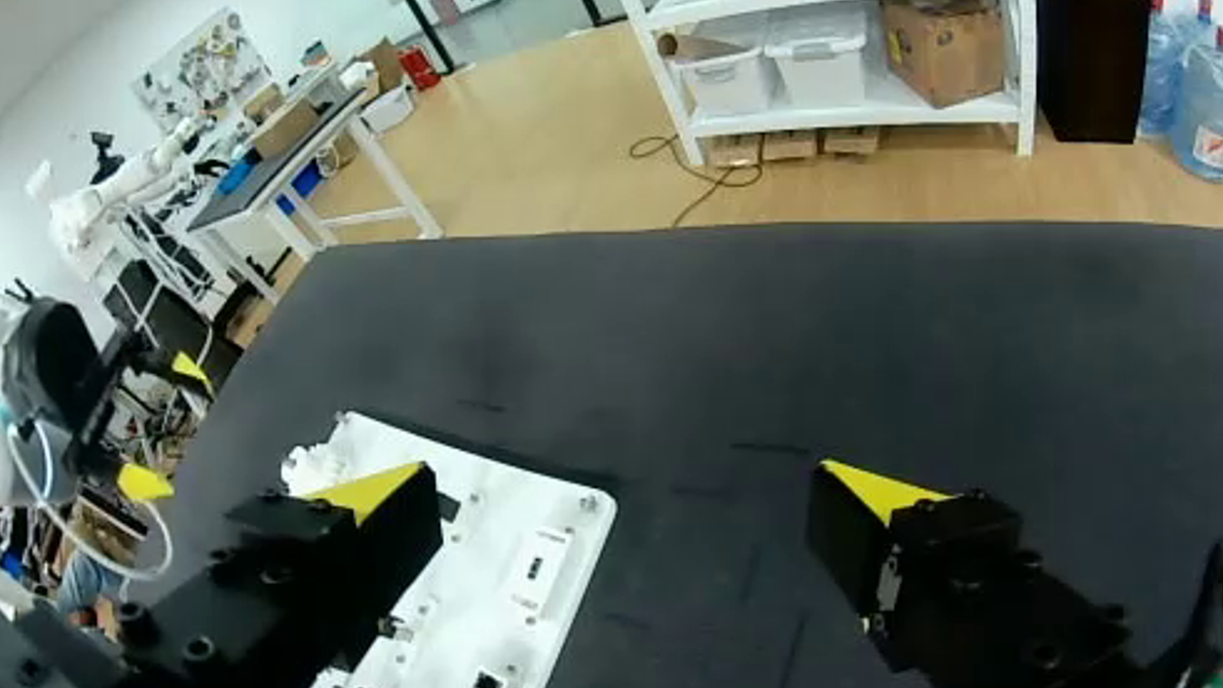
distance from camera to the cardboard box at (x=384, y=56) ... 334.6 centimetres
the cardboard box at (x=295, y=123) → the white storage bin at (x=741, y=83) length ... 156.2 centimetres
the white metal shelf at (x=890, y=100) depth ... 134.1 centimetres
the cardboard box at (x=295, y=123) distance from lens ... 153.9 centimetres
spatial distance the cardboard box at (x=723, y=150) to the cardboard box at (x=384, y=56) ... 306.2 centimetres
